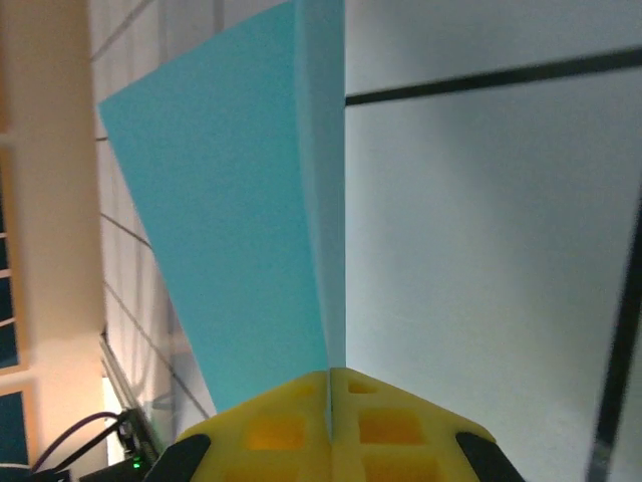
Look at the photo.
Find the depth of point x=120, y=128. [centimetres] Round it. Say it as you would aloud. -> Eleven centimetres
Estimate the camera's range to point x=560, y=227. [centimetres] Round it. Say it as you would aloud. -> Nine centimetres
Which is the more faraway one, point x=549, y=100 or point x=148, y=124? -> Point x=148, y=124
From where this photo was taken, how far away is point x=289, y=84? [centimetres] Round it. Say it as you would aloud. -> Ten centimetres
Tell me which of point x=149, y=357 and point x=526, y=27 is more distant from the lens. -> Point x=149, y=357
Q: distance between point x=560, y=227 and point x=549, y=100? [centimetres] Round it. Say it as you would aloud. -> Three centimetres
